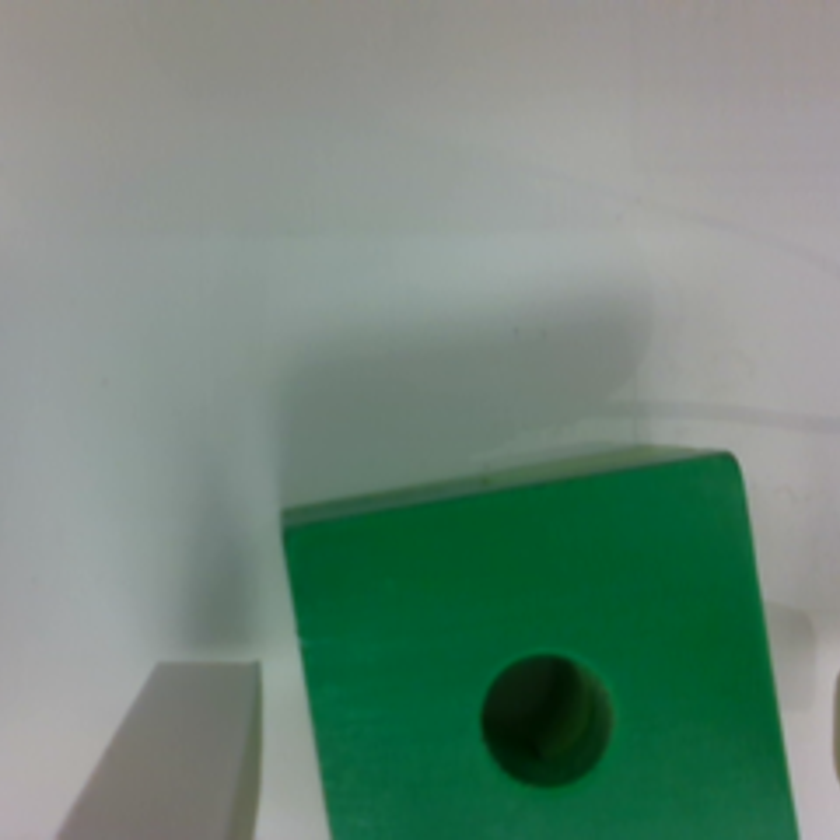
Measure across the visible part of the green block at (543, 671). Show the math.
Actual span ≈ 5.7 cm
Opposite edges: (314, 707), (763, 637)
Span in the image = √((763 - 314)² + (707 - 637)²) = 454 px
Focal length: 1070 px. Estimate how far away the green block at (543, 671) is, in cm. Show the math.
Depth = focal length × actual span / span in the image = 1070 × 5.7 / 454 = 13.4 cm
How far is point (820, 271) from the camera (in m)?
0.167
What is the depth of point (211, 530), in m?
0.165
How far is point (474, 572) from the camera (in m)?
0.137
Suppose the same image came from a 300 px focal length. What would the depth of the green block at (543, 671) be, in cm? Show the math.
Depth = focal length × actual span / span in the image = 300 × 5.7 / 454 = 3.8 cm
